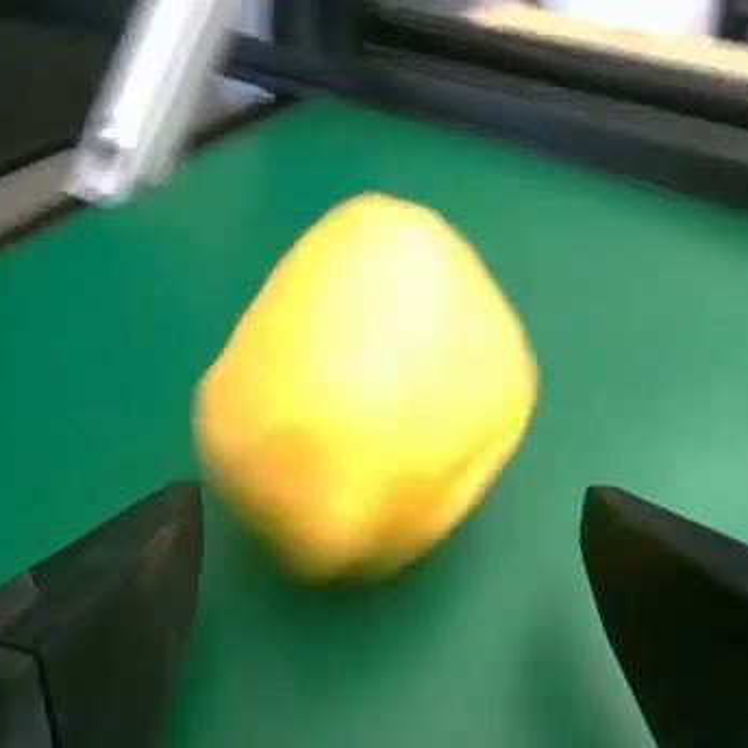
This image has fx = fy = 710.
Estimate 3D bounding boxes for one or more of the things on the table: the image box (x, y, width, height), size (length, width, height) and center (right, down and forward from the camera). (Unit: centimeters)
1. yellow lemon: [194, 194, 345, 387], [4.9, 4.1, 4.8], [-0.2, 0.8, 11.5] cm

